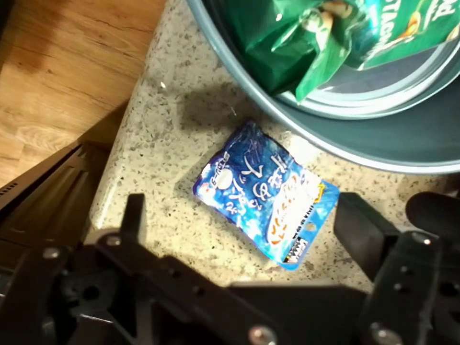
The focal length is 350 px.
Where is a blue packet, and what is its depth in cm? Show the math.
Location: (270, 197)
Endpoints: (216, 154), (316, 233)
Size in pixels = √((316 - 216)² + (233 - 154)²) = 127 px
Real size ≈ 11.3 cm
Depth = focal length × real size / size in pixels = 350 × 11.3 / 127 = 31.1 cm
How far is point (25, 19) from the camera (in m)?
1.021
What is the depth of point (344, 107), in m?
0.244
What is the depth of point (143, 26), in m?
1.065
